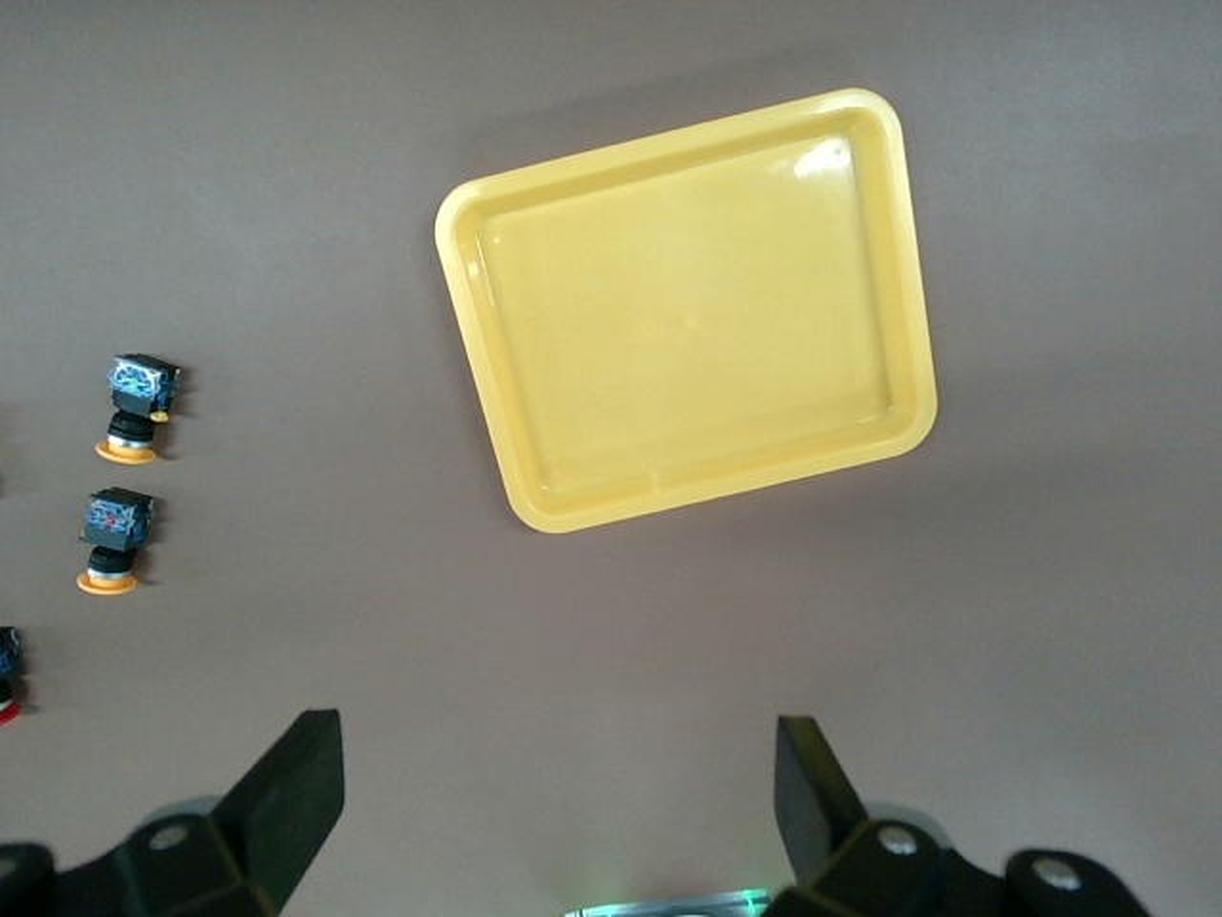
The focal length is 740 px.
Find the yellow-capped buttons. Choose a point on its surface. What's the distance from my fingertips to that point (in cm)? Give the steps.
Where the fingertips would meet: pixel (567, 730), depth ≈ 16.4 cm
Yellow-capped buttons: pixel (111, 539), depth ≈ 56.5 cm
Ahead = object depth - fingertip depth = 56.5 - 16.4 = 40.1 cm
Right of the fingertips ≈ -37.8 cm
Down from the fingertips ≈ 0.1 cm
Total distance = sqrt(ahead^2 + right^2 + down^2) = sqrt(40.1^2 + (-37.8)^2 + 0.1^2) = 55.1 cm
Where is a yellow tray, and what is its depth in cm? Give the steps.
Pixel: (688, 306)
Edge pixels: (472, 370), (919, 260)
Size in pixels = sqrt((919 - 472)^2 + (370 - 260)^2) = 460 px
Real size ≈ 33.1 cm
Distance = focal length * real size / size in pixels = 740 * 33.1 / 460 = 53.2 cm
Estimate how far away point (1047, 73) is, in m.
0.521
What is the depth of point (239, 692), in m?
0.626
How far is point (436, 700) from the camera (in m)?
0.630
